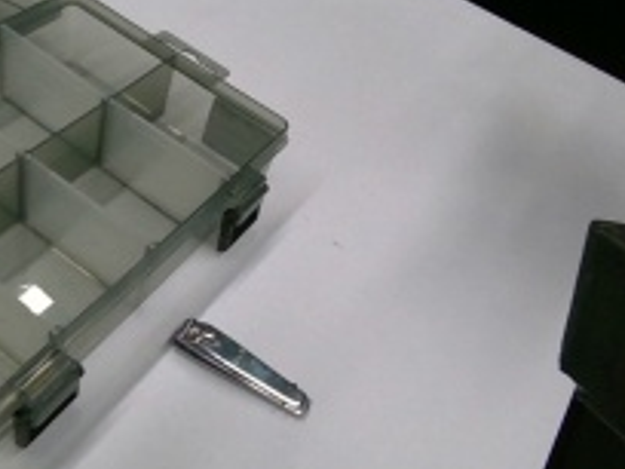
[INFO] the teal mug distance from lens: No teal mug visible.
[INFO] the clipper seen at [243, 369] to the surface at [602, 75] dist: 37.9 cm.
